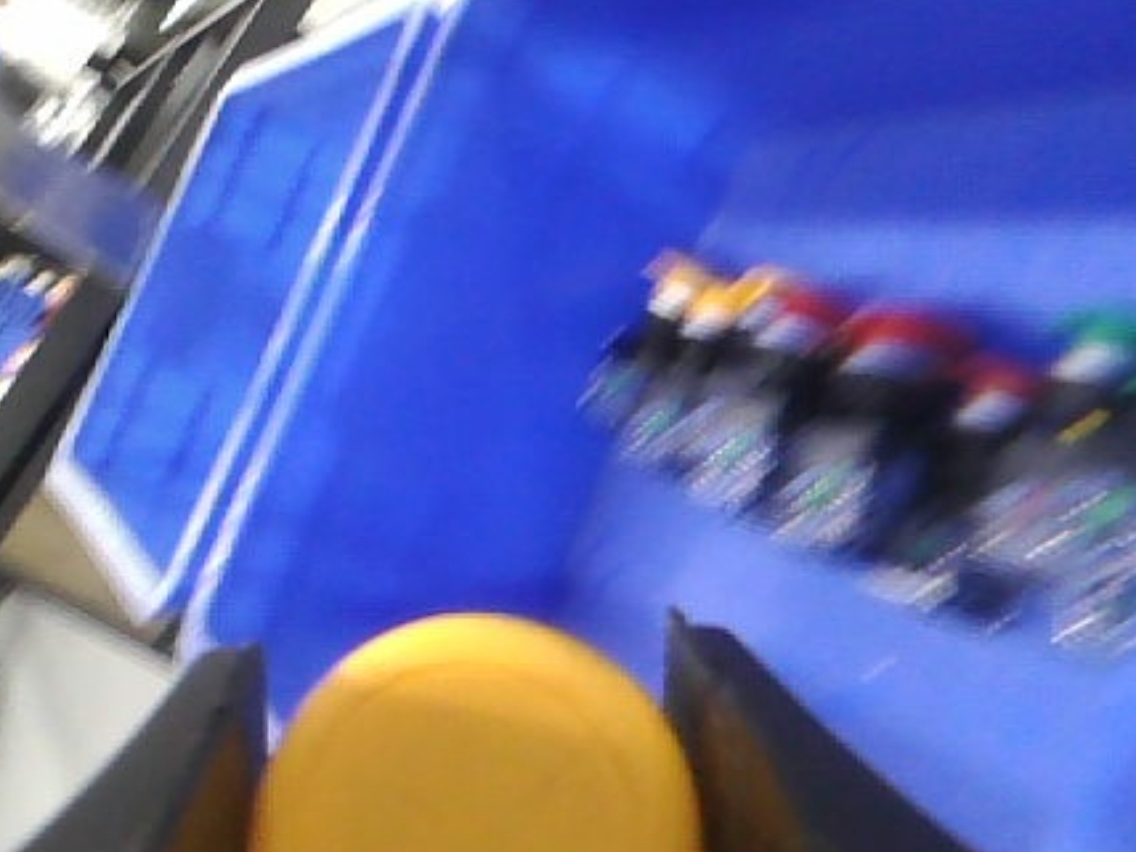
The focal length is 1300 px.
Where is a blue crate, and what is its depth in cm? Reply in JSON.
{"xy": [221, 295], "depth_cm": 102.1}
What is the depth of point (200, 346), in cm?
101.8
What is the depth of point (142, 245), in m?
1.037
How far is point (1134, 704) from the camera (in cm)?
18.4
